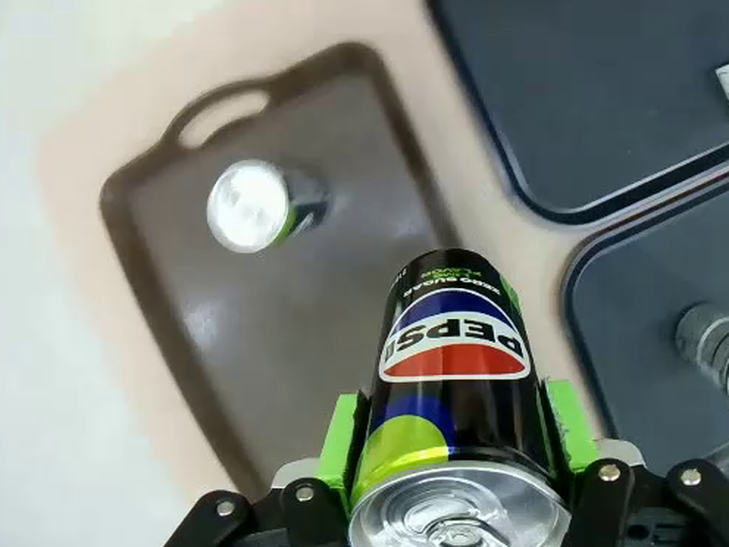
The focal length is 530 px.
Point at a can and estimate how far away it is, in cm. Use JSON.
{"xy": [457, 509], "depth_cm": 10.1}
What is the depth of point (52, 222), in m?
0.449
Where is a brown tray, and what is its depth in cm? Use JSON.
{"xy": [269, 333], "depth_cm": 44.9}
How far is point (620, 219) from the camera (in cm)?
41.9
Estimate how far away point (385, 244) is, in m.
0.432
